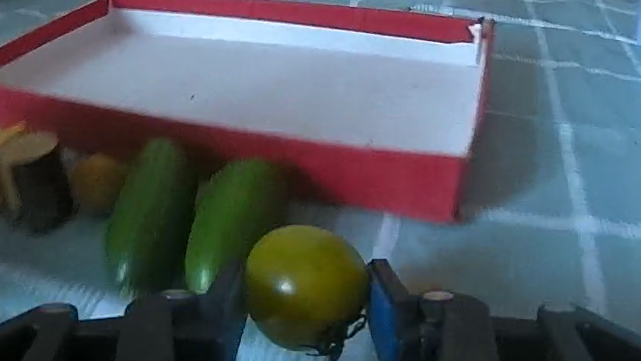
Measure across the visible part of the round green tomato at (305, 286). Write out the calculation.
Physical span ≈ 3.1 cm
Opposite edges: (288, 350), (321, 228)
Span in pixels = √((321 - 288)² + (350 - 228)²) = 126 px
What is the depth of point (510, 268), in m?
0.216
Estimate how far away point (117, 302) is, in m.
0.197
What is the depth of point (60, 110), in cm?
28.0
